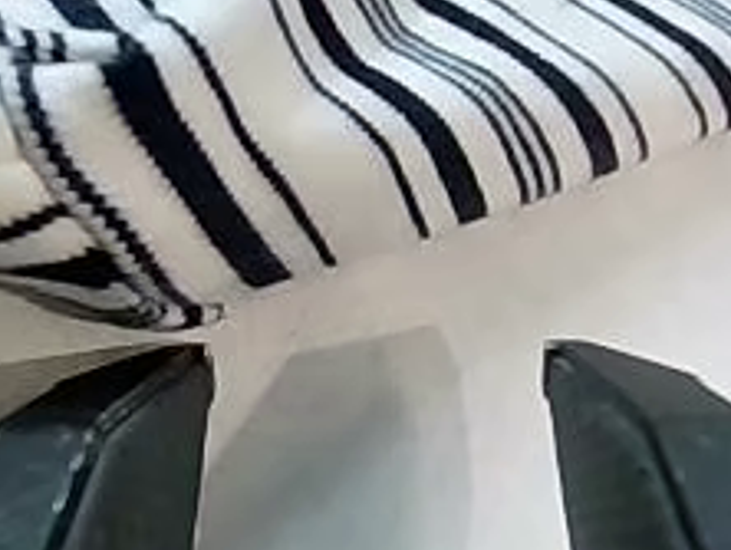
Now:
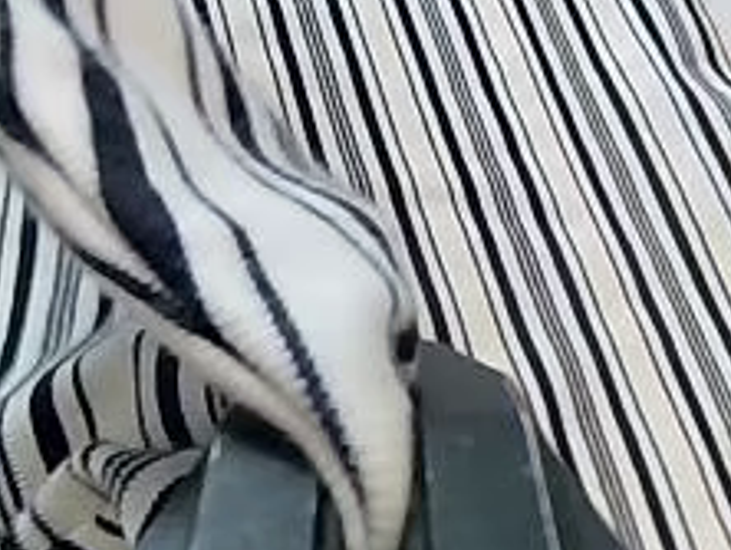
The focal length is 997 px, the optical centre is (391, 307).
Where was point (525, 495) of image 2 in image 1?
on the gripper
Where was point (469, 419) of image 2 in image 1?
on the gripper
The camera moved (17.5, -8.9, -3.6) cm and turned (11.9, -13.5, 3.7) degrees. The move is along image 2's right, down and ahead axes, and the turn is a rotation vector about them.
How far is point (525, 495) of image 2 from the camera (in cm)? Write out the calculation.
Same point in image 1: it moves with the camera, so can't triangulate
Depth by eye ≈ 6.7 cm
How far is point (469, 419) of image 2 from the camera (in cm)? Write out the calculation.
Same point in image 1: it moves with the camera, so can't triangulate
Depth by eye ≈ 7.3 cm
